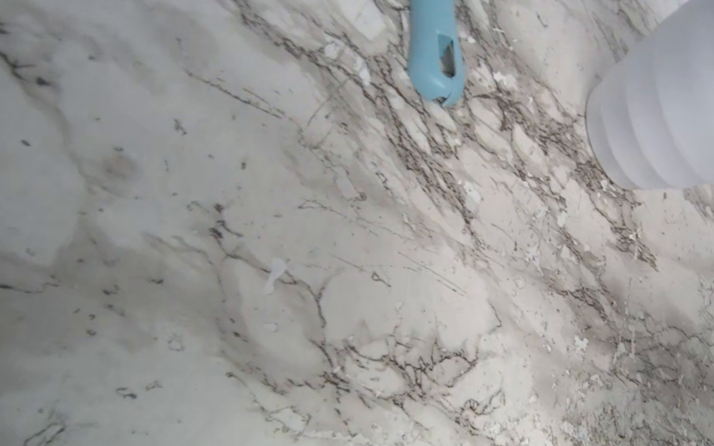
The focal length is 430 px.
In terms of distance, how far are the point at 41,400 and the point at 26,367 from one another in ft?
0.037

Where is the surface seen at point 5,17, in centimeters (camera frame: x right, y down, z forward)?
(-11.8, -6.6, 19.0)

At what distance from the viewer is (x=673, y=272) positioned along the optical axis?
33.2cm

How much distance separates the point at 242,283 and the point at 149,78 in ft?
0.282

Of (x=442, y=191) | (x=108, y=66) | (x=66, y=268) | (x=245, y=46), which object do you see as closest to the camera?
(x=66, y=268)

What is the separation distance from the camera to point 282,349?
19.5 centimetres

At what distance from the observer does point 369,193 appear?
229mm

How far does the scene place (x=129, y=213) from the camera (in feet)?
0.616

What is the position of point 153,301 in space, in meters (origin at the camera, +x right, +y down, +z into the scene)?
(-0.073, 0.029, 0.183)

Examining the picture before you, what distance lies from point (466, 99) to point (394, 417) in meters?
0.184

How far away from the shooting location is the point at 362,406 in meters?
0.202

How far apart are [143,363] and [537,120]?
268 mm

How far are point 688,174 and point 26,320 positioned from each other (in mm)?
356

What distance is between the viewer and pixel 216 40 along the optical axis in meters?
0.218

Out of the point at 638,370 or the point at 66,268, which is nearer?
the point at 66,268

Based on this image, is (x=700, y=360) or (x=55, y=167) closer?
(x=55, y=167)

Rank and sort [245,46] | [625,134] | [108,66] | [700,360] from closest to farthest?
[108,66], [245,46], [625,134], [700,360]

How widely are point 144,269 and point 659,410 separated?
1.157 ft

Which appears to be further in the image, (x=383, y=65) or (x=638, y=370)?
(x=638, y=370)

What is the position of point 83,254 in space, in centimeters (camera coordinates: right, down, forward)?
(-9.3, 1.2, 18.0)

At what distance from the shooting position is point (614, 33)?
14.51 inches

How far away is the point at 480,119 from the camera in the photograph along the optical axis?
0.273 meters

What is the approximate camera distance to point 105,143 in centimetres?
19.1
